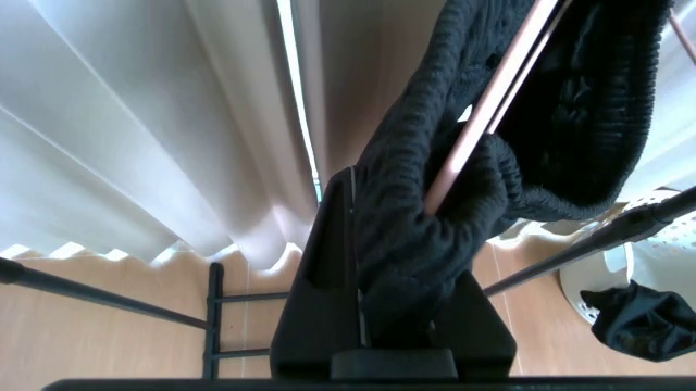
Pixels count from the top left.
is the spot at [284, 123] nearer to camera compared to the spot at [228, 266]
Yes

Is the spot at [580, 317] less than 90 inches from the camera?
Yes

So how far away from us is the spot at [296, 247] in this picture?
Roughly 50.0 inches from the viewpoint.

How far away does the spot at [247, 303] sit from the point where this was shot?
Roughly 46.5 inches from the viewpoint.

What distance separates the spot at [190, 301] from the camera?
46.0 inches from the camera.

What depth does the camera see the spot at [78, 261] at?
The depth is 48.5 inches.

